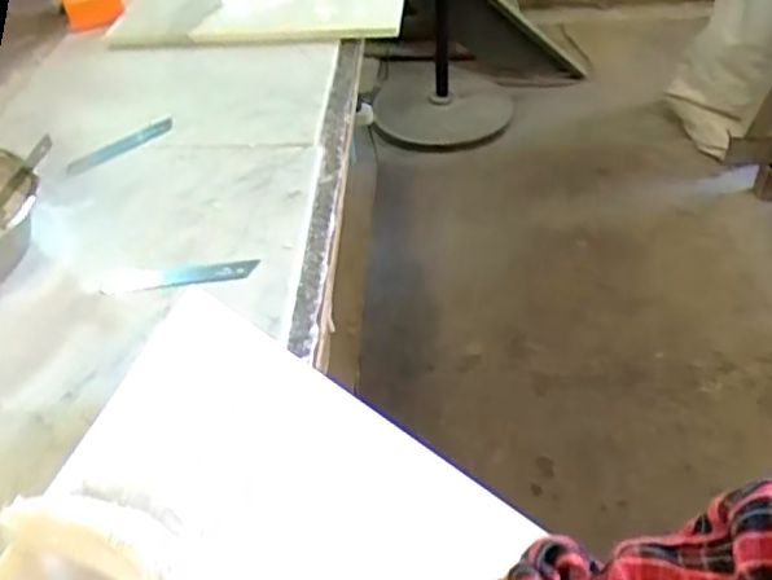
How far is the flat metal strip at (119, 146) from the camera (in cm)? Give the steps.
Edge pixels: (65, 172), (172, 121)
Real span: about 10.4 cm
Apparent span = sqrt((172 - 65)^2 + (172 - 121)^2) = 119 px
Focal length: about 790 px
Depth = focal length * real span / apparent span = 790 * 10.4 / 119 = 69.0 cm
